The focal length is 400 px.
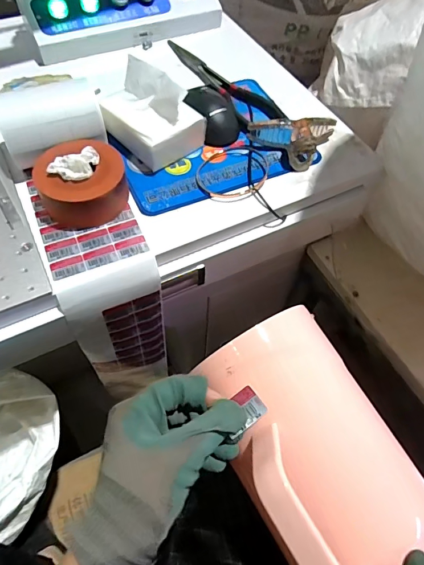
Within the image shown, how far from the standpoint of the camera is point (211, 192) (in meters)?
0.48

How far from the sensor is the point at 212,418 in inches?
11.02

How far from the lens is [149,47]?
65.7cm

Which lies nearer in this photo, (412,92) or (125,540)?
(125,540)

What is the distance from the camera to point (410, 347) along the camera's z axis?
0.51 meters

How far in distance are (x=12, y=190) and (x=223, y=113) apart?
28.4 cm

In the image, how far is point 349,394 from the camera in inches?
13.38

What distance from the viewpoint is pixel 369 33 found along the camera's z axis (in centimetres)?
70.4

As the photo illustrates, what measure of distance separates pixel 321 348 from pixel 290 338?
0.098 ft

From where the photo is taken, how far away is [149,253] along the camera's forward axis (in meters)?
0.43

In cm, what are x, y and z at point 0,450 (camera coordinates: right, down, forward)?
(-33.0, 26.3, 62.2)

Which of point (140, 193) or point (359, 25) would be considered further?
point (359, 25)

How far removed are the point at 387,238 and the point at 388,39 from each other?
1.248 feet

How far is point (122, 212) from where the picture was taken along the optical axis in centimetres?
46.4

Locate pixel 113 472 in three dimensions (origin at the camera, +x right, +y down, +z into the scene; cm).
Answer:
(-6.5, 12.5, 26.2)

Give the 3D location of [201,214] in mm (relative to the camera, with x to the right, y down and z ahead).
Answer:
(-13, -81, 472)

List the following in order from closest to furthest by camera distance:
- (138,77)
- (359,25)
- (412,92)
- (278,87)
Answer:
(412,92), (138,77), (278,87), (359,25)

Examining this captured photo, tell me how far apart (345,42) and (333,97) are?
0.300 feet

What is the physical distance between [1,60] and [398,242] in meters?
0.66

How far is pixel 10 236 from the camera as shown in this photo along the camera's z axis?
431 millimetres

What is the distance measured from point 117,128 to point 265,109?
21.9cm

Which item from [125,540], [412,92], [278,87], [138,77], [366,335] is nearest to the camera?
[125,540]

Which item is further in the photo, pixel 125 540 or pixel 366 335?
pixel 366 335
